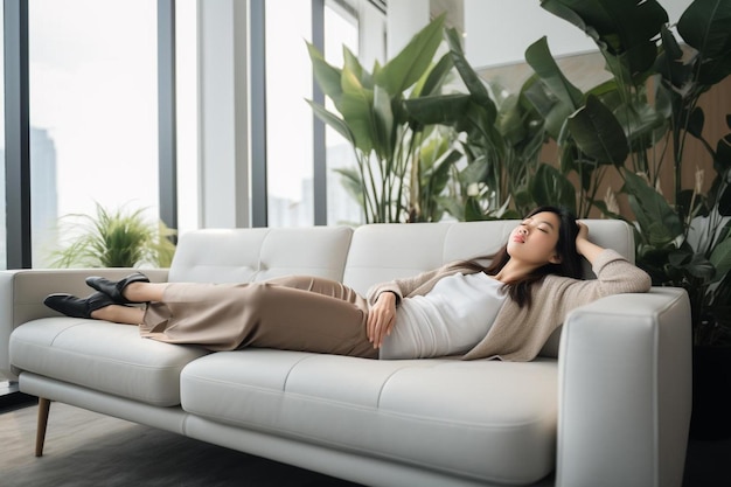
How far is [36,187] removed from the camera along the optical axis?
308 cm

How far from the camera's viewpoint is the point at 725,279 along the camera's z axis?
2061mm

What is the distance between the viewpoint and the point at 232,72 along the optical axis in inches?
151

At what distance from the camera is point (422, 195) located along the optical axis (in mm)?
3682

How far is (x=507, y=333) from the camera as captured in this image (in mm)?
1612

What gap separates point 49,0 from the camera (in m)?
3.18

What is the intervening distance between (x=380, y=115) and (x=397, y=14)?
7.30ft

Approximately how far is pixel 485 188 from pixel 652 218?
6.77 feet

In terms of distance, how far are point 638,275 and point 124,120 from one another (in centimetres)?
320

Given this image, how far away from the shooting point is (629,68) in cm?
213

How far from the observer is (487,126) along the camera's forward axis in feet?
9.14

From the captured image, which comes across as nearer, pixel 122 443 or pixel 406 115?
pixel 122 443

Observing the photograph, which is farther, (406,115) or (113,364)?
(406,115)

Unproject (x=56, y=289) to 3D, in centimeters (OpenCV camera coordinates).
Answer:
(-115, 17, 219)

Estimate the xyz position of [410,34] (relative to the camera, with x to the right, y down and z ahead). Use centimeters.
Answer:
(37, -170, 479)

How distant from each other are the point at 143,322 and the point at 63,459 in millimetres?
557

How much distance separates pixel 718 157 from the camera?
2186 millimetres

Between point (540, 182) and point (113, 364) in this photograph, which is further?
point (540, 182)

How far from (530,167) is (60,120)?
2587mm

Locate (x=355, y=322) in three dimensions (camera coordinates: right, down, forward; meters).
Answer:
(-0.03, 0.23, 1.67)

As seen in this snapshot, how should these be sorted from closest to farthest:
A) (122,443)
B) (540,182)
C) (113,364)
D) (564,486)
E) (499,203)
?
(564,486)
(113,364)
(122,443)
(540,182)
(499,203)

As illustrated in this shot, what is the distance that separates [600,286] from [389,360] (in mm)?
585

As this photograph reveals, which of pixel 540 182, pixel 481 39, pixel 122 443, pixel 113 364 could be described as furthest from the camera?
pixel 481 39
